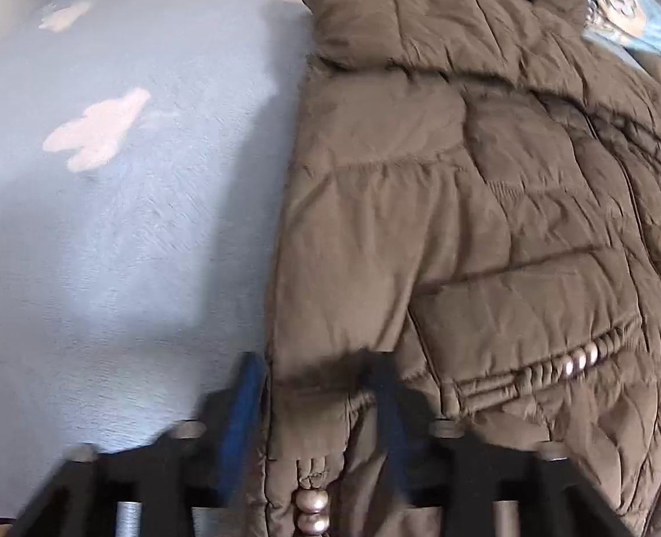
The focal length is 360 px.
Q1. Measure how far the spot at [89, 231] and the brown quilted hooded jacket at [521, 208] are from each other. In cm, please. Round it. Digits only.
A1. 23

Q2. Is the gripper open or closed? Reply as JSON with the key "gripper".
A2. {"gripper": "open"}

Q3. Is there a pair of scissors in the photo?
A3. No, there isn't.

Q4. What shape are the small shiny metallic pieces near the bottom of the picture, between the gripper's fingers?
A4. They are rounded, like small beads.

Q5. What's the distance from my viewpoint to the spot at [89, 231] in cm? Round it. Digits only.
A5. 16

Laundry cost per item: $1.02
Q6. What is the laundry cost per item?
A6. $1.02

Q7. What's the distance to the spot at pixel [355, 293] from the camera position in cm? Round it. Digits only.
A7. 13

